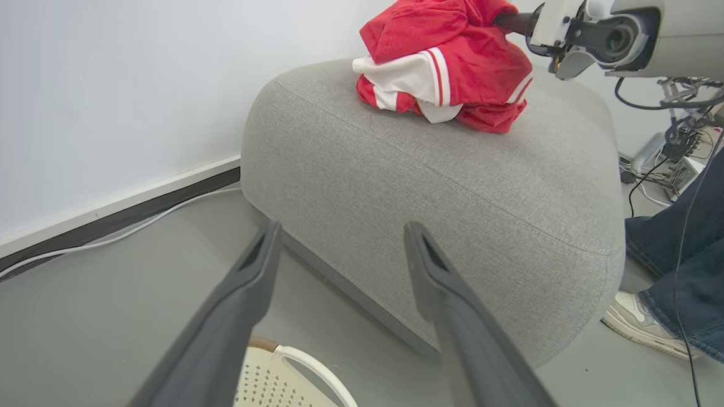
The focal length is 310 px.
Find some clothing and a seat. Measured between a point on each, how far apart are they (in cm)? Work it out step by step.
Clothing: pixel (458, 62), depth ≈ 31.9 cm
Seat: pixel (433, 187), depth ≈ 33.4 cm
Gap in the image plane ≈ 13.5 cm
Depth gap = 33.4 - 31.9 = 1.5 cm
Straight-line distance = sqrt(gap in the image plane^2 + depth gap^2) = sqrt(13.5^2 + 1.5^2) = 13.6 cm
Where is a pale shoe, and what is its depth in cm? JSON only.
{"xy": [637, 315], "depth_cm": 57.8}
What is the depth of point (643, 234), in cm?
73.2
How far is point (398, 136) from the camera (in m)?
0.361
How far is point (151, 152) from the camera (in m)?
0.508
